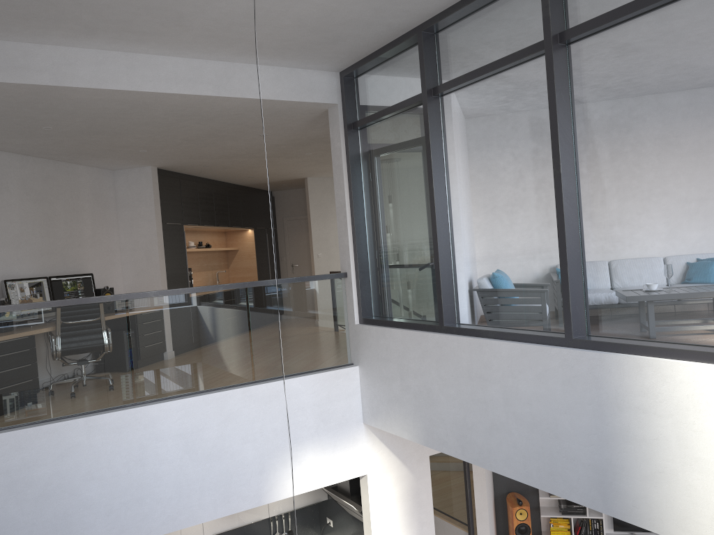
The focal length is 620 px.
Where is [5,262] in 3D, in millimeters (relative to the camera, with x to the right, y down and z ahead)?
(-3828, -49, 6743)

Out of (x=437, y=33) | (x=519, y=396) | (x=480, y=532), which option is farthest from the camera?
(x=480, y=532)

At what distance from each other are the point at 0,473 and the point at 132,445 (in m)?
0.90

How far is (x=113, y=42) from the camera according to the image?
15.3ft

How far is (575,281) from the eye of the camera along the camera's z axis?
149 inches

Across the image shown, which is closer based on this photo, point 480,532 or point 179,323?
point 179,323

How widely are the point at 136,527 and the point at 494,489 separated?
5.61m

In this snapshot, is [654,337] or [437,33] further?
[437,33]

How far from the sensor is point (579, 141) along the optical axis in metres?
3.75

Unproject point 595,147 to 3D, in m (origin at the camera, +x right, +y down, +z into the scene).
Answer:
(1.41, -0.71, 3.66)

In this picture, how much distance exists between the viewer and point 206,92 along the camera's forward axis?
5.20 meters

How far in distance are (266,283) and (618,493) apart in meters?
3.27

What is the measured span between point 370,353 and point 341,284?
0.73m

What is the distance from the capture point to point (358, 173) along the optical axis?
5886 millimetres

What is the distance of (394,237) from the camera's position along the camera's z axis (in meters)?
5.53

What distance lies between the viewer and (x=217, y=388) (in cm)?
530

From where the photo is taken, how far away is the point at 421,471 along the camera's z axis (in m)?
6.27

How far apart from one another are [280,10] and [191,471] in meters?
3.64

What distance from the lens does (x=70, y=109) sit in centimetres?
531

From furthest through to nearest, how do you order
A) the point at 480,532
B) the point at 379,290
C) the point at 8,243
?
the point at 480,532 > the point at 8,243 > the point at 379,290

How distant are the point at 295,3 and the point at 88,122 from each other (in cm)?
271

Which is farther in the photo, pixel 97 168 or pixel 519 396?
pixel 97 168

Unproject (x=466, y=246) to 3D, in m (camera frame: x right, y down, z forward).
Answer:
(0.83, -0.16, 4.71)
